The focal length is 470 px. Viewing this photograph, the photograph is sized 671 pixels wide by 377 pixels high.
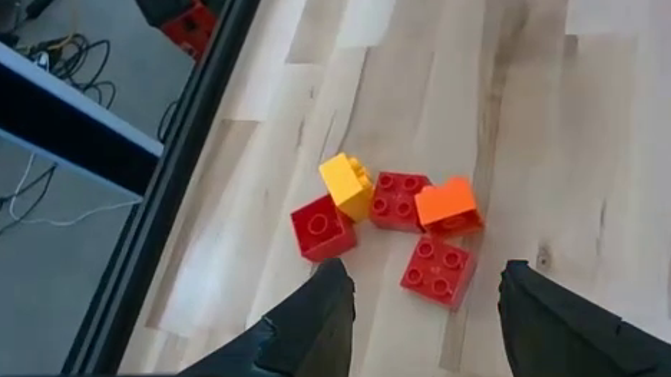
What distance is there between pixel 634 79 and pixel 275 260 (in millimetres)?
256

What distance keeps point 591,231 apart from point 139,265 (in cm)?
31.1

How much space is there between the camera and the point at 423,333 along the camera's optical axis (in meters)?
0.260

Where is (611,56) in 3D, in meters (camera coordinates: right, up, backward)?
(0.173, 0.083, -0.275)

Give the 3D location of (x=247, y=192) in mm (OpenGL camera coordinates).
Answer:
(-65, -3, -359)

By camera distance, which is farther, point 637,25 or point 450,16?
point 450,16

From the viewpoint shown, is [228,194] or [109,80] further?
[109,80]

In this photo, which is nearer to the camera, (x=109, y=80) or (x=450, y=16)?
(x=450, y=16)

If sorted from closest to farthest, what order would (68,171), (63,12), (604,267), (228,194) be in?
(604,267), (228,194), (68,171), (63,12)

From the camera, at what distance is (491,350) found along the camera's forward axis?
0.241 metres

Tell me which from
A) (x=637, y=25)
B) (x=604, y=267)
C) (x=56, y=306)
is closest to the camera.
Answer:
(x=604, y=267)

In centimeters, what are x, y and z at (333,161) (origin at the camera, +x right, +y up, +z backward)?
(-0.1, 1.7, -29.7)

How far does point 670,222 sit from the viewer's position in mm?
225

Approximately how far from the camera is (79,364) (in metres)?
0.337

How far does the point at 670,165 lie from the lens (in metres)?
0.235

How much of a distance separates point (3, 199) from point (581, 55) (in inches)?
91.56

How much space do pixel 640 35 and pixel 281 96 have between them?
259mm

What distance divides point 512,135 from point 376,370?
165mm

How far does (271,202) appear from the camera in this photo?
1.134 ft

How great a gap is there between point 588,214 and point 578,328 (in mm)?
207

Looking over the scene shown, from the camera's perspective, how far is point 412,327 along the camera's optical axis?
0.868 feet

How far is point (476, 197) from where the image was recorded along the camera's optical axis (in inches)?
10.96

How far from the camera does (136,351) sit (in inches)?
13.58
